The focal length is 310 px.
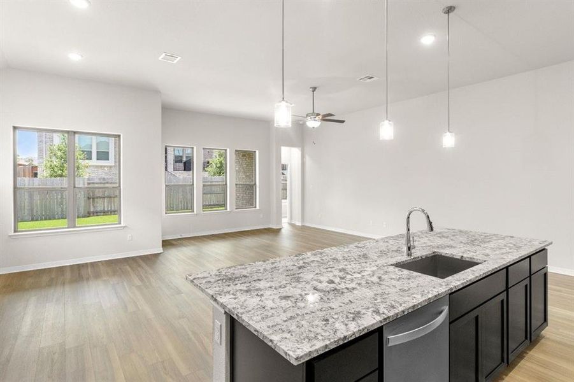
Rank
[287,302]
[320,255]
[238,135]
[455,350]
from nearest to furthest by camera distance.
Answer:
1. [287,302]
2. [455,350]
3. [320,255]
4. [238,135]

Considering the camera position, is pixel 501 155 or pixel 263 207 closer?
pixel 501 155

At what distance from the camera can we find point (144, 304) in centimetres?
349

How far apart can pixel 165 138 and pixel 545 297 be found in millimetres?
7139

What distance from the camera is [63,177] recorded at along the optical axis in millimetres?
5176

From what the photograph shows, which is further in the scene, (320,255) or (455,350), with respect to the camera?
(320,255)

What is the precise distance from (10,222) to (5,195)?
16.2 inches

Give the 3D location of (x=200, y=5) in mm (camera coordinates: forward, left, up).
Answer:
(2965, 839, 1799)

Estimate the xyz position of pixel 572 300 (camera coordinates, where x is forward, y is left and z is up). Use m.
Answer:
(3.59, -3.34, -1.28)

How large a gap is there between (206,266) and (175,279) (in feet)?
2.30

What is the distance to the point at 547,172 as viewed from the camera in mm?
4656

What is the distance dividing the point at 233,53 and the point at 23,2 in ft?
7.00

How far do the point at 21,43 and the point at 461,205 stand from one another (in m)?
7.11

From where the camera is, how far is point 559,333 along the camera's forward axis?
2.82 metres

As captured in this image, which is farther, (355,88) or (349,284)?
(355,88)

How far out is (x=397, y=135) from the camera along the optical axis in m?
6.77

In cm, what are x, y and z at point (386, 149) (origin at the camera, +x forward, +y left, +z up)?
(703, -228, 96)

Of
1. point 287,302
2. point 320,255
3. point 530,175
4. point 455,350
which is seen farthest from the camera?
point 530,175

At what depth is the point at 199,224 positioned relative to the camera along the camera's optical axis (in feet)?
25.4

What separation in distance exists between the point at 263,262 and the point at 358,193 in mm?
6032

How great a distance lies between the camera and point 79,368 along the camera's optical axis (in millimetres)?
2312

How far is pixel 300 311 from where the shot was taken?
128 cm

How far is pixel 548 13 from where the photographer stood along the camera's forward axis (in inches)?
122
